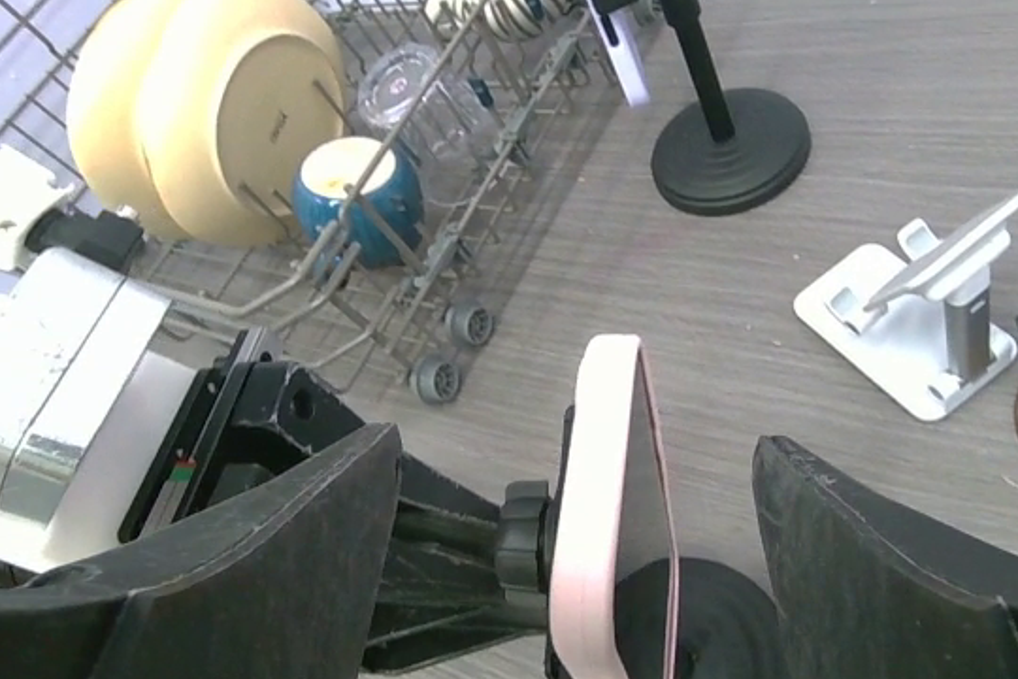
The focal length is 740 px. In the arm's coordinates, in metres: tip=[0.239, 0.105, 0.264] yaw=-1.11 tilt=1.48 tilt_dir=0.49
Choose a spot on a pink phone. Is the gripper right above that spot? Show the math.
Pink phone: at (613, 534)
Spot straight below the gripper: (588, 467)
Offset right in the image ~ 0.004 m
Offset up in the image ~ -0.014 m
Image right, in the arm's axes = (cos(yaw), sin(yaw)) = (cos(-1.11), sin(-1.11)) = (0.445, -0.896)
Image up, in the arm's axes = (-sin(yaw), cos(yaw)) = (0.896, 0.445)
Move = offset right * image right + offset up * image up = 0.004 * (0.445, -0.896) + (-0.014) * (0.896, 0.445) = (-0.011, -0.010) m
Goal = tip + move = (0.239, 0.105) + (-0.011, -0.010) = (0.228, 0.095) m
Distance to move = sqrt((-0.011)**2 + (-0.010)**2) = 0.015 m
Lined up (within 0.02 m)? 0.015 < 0.02, so yes
